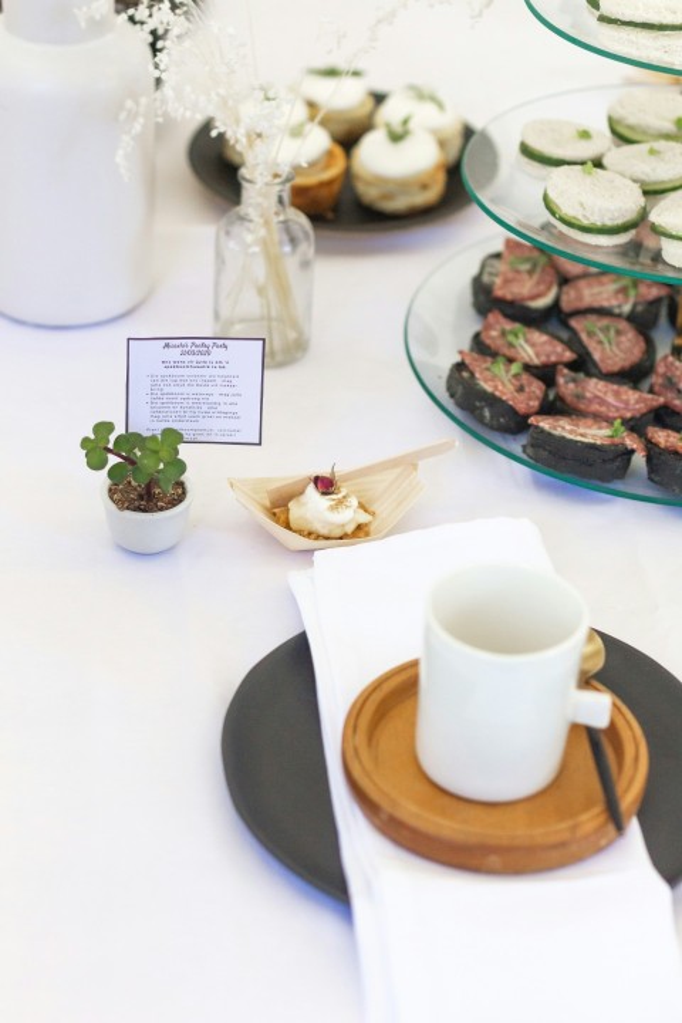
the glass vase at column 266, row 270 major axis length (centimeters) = 13
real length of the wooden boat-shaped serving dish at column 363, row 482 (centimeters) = 13
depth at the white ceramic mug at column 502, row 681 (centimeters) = 100
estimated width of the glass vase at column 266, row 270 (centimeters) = 7
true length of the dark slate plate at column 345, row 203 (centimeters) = 22
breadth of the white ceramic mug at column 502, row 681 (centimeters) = 9
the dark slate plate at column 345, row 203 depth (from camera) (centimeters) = 165
